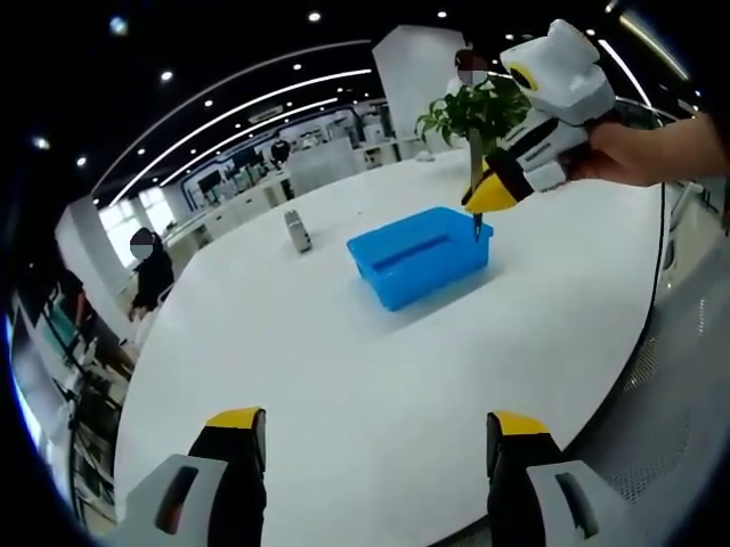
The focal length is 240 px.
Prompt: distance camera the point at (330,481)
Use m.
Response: 0.15m

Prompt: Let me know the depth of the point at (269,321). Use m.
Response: 0.33m

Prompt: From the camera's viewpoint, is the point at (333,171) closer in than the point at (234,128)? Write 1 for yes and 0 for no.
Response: 1

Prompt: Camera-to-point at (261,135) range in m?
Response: 3.74m

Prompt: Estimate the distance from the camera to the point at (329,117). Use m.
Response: 4.00m

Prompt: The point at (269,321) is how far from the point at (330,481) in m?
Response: 0.25m

